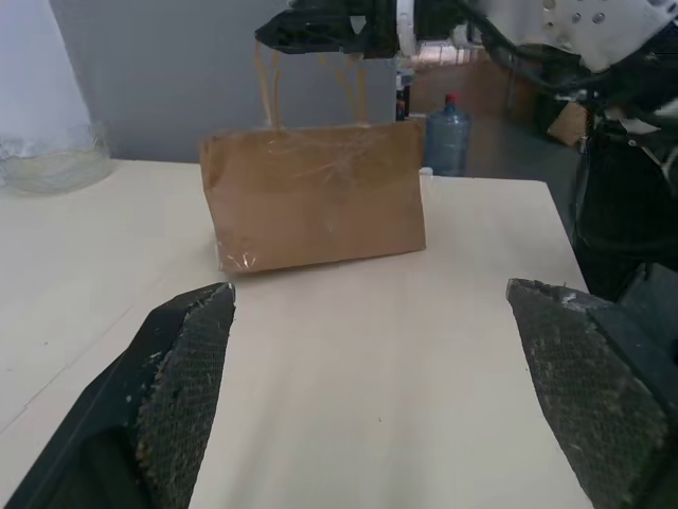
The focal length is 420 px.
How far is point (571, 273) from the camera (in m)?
0.424
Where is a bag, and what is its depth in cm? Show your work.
Position in the image: (315, 195)
Opposite edges: (201, 165), (422, 138)
Span in the image = √((422 − 201)² + (165 − 138)²) = 223 px
True span ≈ 21.5 cm
Distance from the camera = focal length × true span ÷ span in the image = 420 × 21.5 ÷ 223 = 40.5 cm
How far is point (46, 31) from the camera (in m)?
0.731
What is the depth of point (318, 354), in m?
0.319
